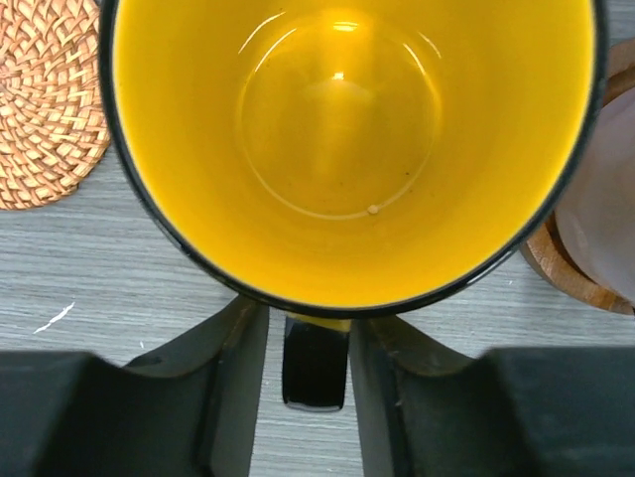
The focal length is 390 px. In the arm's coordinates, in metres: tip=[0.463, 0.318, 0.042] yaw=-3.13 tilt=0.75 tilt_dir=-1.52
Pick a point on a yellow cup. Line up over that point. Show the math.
Yellow cup: at (347, 156)
Going straight down, the gripper lands at: (306, 289)
Gap right in the picture ≈ 0.017 m
Gap up in the picture ≈ 0.051 m
Picture right, in the arm's axes = (cos(yaw), sin(yaw)) = (cos(-3.13), sin(-3.13)) = (-1.000, -0.012)
Picture up, in the arm's axes = (-sin(yaw), cos(yaw)) = (0.012, -1.000)
Move = gap right · picture right + gap up · picture up = 0.017 · (-1.000, -0.012) + 0.051 · (0.012, -1.000) = (-0.016, -0.051) m
Goal = tip + move = (0.463, 0.318) + (-0.016, -0.051) = (0.447, 0.267) m
Length of the move = √((-0.016)² + (-0.051)²) = 0.053 m
Lined up already (within 0.02 m)? 0.053 ≥ 0.02, so no
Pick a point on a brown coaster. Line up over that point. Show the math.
Brown coaster: at (54, 133)
Going straight down, the gripper lands at: (306, 289)
Gap right in the picture ≈ -0.102 m
Gap up in the picture ≈ 0.061 m
Picture right, in the arm's axes = (cos(yaw), sin(yaw)) = (cos(-3.13), sin(-3.13)) = (-1.000, -0.012)
Picture up, in the arm's axes = (-sin(yaw), cos(yaw)) = (0.012, -1.000)
Move = gap right · picture right + gap up · picture up = -0.102 · (-1.000, -0.012) + 0.061 · (0.012, -1.000) = (0.103, -0.060) m
Goal = tip + move = (0.463, 0.318) + (0.103, -0.060) = (0.566, 0.258) m
Length of the move = √(0.103² + (-0.060)²) = 0.119 m
Lined up already (within 0.02 m)? 0.119 ≥ 0.02, so no
